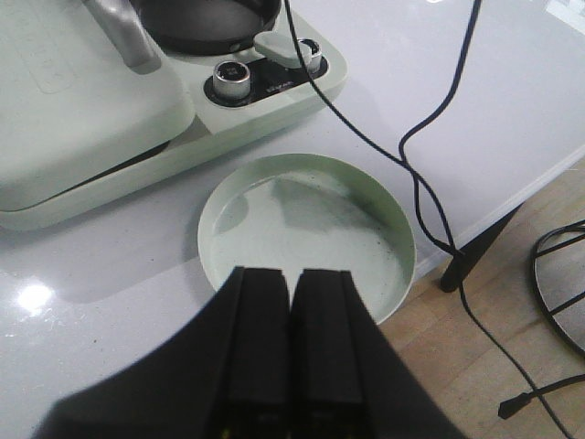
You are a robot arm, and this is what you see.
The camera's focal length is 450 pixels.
Looking at this photo, what's the depth of the spot at (383, 66), in cm?
=> I'd say 56.7 centimeters.
Please tell me the depth of the dark control strip as seen from the camera. Measure in cm.
=> It's about 42.9 centimeters away.
Which would the camera see as farther away: the spot at (228, 224) or the spot at (465, 417)?
=> My answer is the spot at (465, 417).
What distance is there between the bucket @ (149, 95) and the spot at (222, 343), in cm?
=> I'd need a view that shows the bucket, and this one doesn't.
